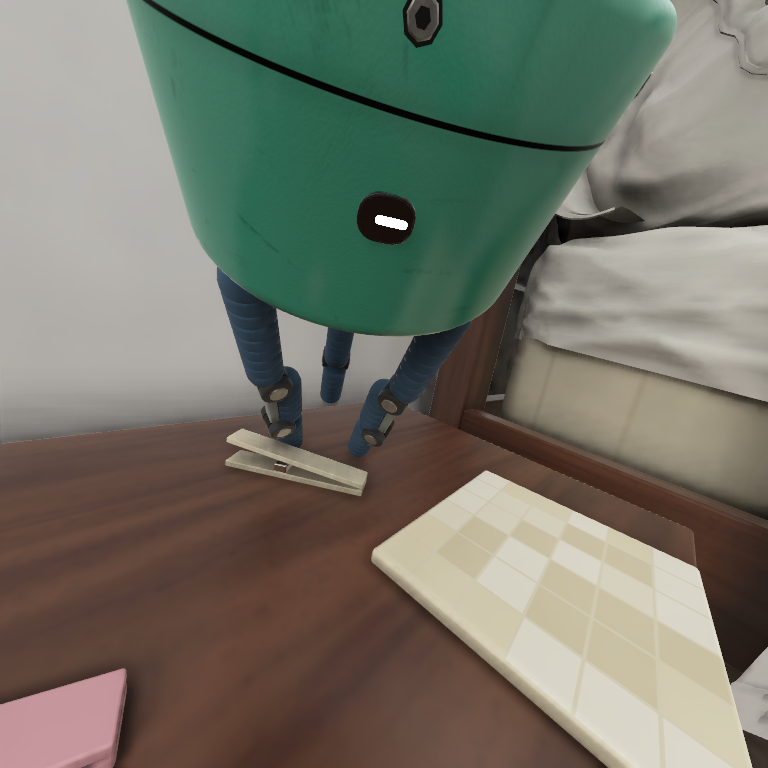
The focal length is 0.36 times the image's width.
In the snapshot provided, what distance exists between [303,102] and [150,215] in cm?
23.1

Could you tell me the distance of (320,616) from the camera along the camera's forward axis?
0.344 feet

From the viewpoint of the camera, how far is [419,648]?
0.100m

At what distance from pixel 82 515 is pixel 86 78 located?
23.2 cm

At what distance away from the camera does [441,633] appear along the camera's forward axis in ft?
0.349

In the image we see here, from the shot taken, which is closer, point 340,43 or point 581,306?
point 340,43

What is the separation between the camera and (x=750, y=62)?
251 mm

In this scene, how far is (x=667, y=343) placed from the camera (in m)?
0.267

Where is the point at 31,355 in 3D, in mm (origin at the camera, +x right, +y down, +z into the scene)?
(-211, -17, 182)

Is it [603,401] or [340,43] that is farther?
[603,401]

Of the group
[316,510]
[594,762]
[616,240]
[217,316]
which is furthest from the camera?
[616,240]

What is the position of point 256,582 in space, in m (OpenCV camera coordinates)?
(-0.048, 0.074, 0.113)

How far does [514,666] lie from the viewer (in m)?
0.093

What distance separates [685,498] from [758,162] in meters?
0.293

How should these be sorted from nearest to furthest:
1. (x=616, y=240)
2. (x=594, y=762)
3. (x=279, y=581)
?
(x=594, y=762) → (x=279, y=581) → (x=616, y=240)

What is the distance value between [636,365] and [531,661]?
299 millimetres

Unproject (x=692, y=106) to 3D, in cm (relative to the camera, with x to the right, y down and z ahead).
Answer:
(28.3, -25.5, 27.9)

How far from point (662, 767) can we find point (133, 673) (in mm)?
138

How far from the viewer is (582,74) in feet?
0.130

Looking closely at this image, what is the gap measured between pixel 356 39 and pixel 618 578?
19.7 centimetres

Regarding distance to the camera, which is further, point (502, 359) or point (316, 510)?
point (502, 359)

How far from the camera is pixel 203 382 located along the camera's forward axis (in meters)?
0.253

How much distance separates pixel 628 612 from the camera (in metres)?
0.120
